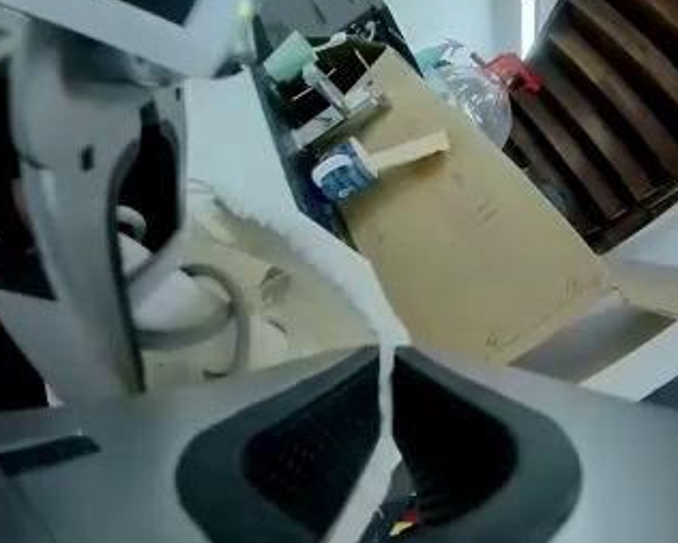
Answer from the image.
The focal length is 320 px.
Tell me how far into the scene the point at (614,104) sits, measured from the camera.
a: 1247 millimeters
b: 2161 millimeters
-> a: 1247 millimeters
camera to the point at (430,280) distance pls
a: 445 millimeters
b: 857 millimeters
-> a: 445 millimeters
The point at (616,112) closer than the point at (423,239)?
a: Yes
b: No
-> b: No
Determine whether the point at (623,219) is positioned farther from the camera than the point at (342,147).
a: Yes
b: No
-> a: Yes
In this picture, how far from the camera is the point at (447,159)?
a: 417 millimeters
b: 587 millimeters
c: 1168 millimeters
d: 828 millimeters
-> a: 417 millimeters
Tell me the distance between the point at (447,159) and the point at (423,239).
a: 22 millimeters
b: 67 millimeters
c: 38 millimeters
d: 118 millimeters
-> d: 118 millimeters
